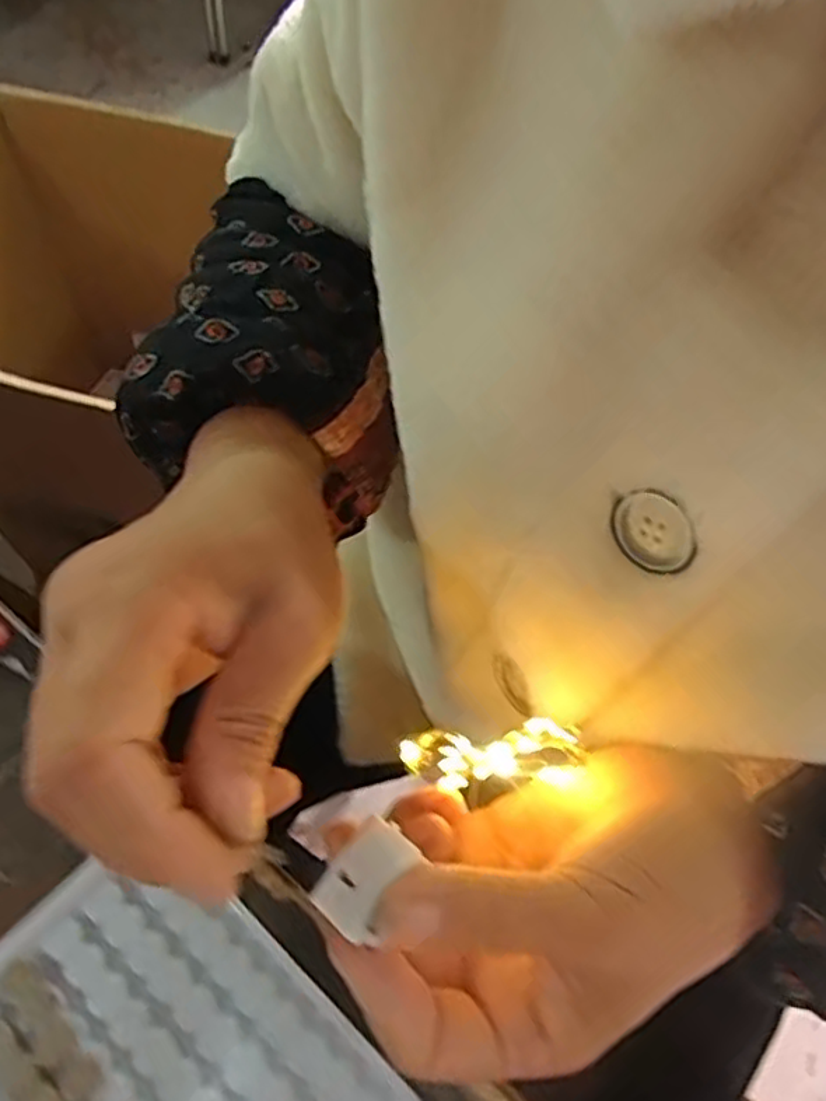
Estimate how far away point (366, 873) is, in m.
0.202
